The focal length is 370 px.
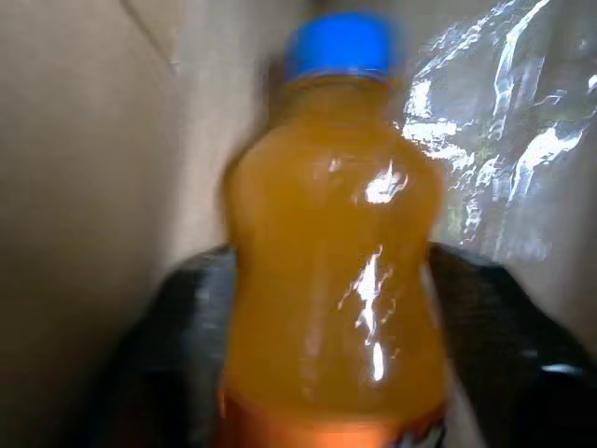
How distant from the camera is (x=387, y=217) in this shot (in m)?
0.09

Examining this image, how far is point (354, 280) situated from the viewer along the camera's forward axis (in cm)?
8.8

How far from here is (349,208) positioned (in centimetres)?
8.8

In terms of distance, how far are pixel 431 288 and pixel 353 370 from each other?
0.03m

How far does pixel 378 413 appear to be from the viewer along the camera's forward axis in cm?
8.1

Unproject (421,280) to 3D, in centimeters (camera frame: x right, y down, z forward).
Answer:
(3.3, 1.5, 9.6)

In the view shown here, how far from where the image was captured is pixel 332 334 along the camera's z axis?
0.277 ft

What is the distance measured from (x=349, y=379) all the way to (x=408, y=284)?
0.03m

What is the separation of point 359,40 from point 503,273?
7.1cm

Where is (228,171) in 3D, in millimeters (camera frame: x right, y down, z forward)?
(-18, -14, 100)

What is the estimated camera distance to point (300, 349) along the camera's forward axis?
0.08m

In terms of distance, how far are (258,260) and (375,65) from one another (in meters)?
0.06

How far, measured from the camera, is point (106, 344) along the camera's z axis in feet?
0.23

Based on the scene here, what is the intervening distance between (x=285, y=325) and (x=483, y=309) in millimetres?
43

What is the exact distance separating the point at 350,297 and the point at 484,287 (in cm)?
2.9

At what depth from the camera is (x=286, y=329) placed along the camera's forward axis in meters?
0.09

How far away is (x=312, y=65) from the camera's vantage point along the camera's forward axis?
0.342 ft

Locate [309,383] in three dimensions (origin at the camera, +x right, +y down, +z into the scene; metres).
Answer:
(0.003, 0.035, 0.080)
